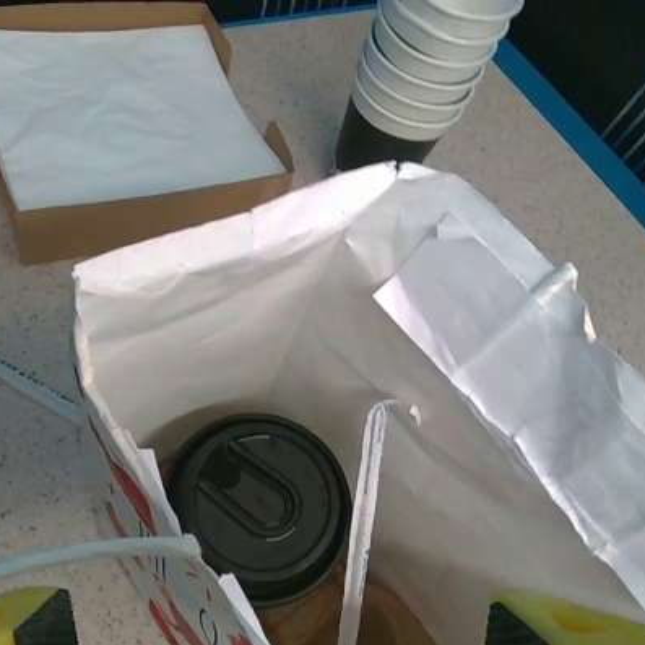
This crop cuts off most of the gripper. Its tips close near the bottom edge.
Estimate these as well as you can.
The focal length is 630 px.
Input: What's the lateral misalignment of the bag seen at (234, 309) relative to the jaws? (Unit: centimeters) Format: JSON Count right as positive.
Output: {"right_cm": -1.5}
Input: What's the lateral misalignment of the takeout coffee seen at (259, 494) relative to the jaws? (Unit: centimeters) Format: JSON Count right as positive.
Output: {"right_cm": -0.8}
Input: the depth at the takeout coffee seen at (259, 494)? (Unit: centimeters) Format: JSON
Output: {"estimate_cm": 28.4}
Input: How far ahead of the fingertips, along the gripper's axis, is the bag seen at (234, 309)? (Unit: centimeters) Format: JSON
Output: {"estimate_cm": 14.8}
